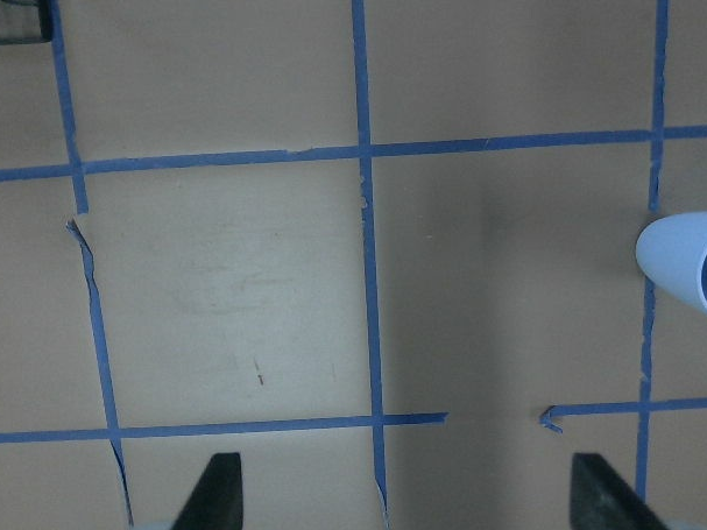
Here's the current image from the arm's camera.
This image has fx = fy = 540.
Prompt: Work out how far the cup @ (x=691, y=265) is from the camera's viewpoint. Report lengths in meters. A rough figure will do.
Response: Approx. 0.36 m

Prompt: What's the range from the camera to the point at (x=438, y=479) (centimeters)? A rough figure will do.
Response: Approx. 49 cm

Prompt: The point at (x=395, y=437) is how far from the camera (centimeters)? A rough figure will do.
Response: Approx. 49 cm

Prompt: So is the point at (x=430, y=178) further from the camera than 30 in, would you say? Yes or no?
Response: No

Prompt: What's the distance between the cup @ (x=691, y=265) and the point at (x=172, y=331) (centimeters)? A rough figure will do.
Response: Approx. 40 cm

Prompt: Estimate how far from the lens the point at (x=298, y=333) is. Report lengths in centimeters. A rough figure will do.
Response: Approx. 47 cm

